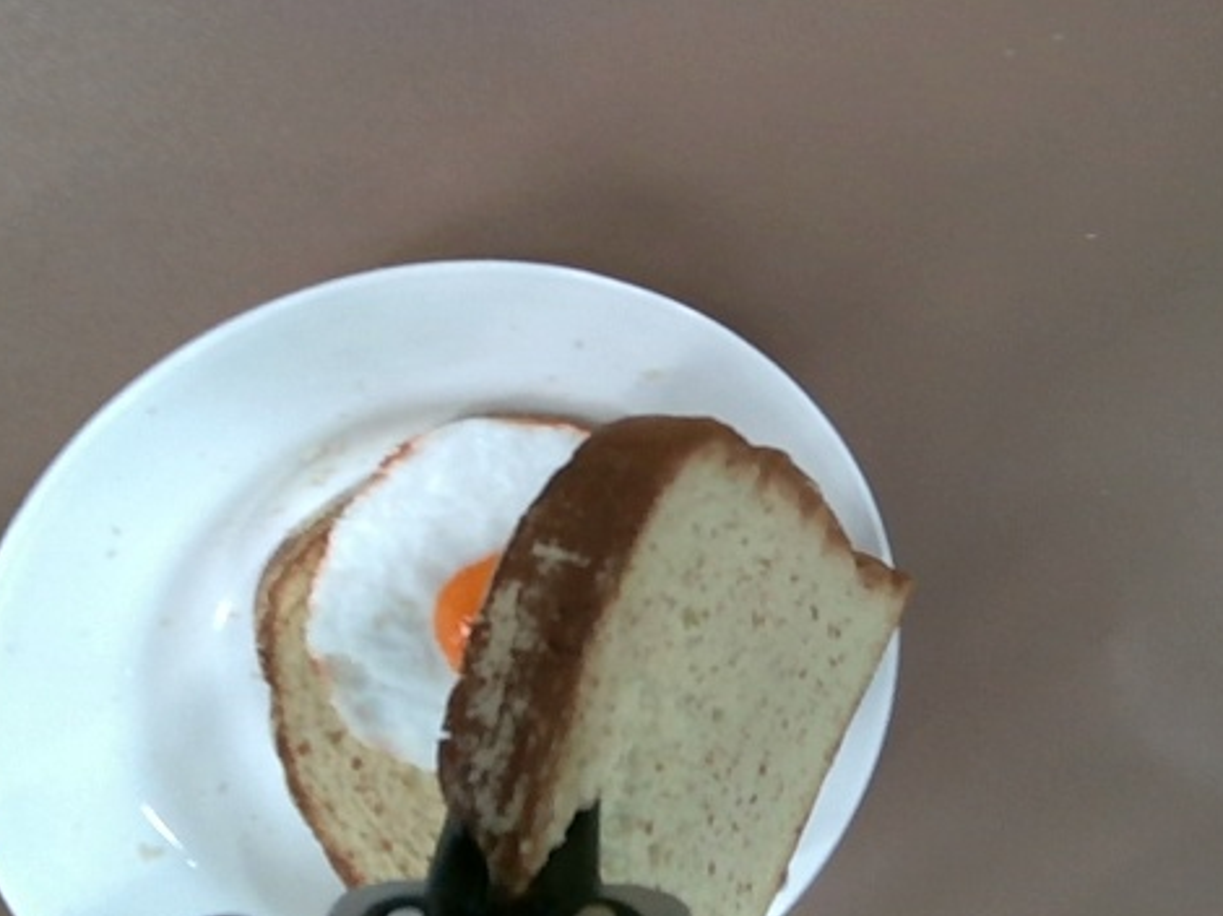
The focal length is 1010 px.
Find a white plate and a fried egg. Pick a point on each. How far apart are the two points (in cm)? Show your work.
White plate: at (131, 813), depth ~ 23.7 cm
Fried egg: at (415, 547), depth ~ 22.1 cm
Difference across the image ~ 9.5 cm
Depth difference = 23.7 - 22.1 = 1.6 cm
Total distance = sqrt(difference across the image**2 + depth difference**2) = sqrt(9.5**2 + 1.6**2) = 9.6 cm
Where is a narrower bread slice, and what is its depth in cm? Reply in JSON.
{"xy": [685, 625], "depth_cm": 14.8}
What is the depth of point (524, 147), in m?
0.238
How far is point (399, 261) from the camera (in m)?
0.238
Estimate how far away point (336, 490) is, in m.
0.231
